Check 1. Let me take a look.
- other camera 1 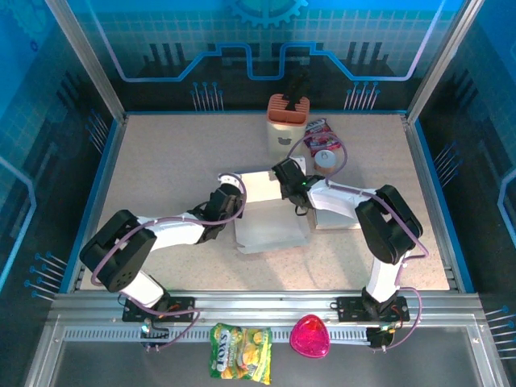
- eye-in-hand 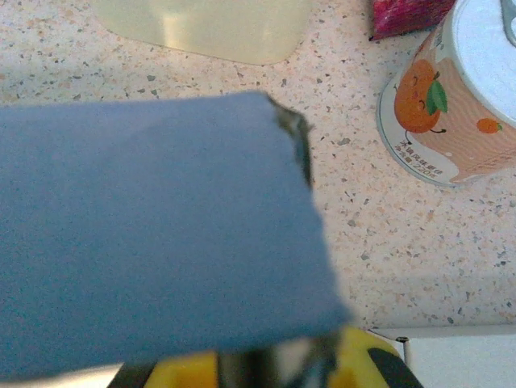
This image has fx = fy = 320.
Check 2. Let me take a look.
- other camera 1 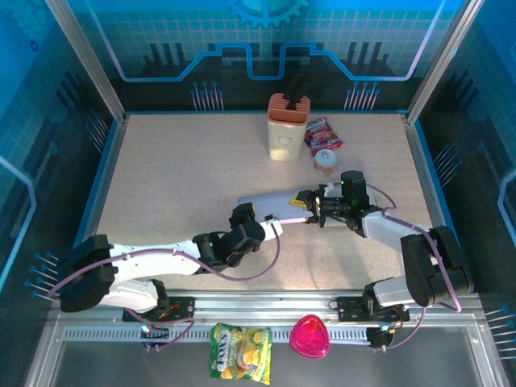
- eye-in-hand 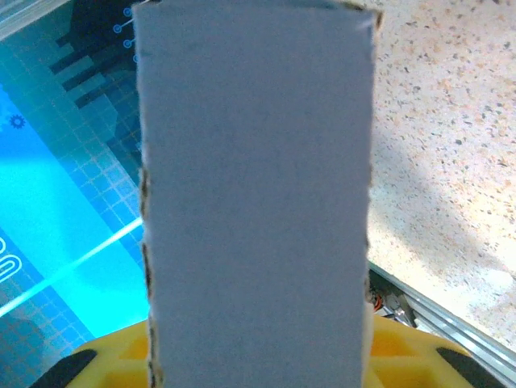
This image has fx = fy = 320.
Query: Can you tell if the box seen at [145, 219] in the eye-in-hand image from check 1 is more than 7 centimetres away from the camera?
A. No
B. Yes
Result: B
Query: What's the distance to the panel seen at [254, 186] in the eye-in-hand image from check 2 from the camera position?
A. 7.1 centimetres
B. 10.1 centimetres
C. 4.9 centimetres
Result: C
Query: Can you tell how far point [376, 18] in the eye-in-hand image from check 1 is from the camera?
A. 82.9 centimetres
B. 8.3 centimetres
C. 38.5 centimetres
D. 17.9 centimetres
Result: D
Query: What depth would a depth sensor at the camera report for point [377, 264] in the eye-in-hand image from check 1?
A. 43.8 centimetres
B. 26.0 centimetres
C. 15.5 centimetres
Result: C
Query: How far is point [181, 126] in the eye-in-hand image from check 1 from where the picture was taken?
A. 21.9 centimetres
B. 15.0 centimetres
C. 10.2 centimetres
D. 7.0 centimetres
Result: B
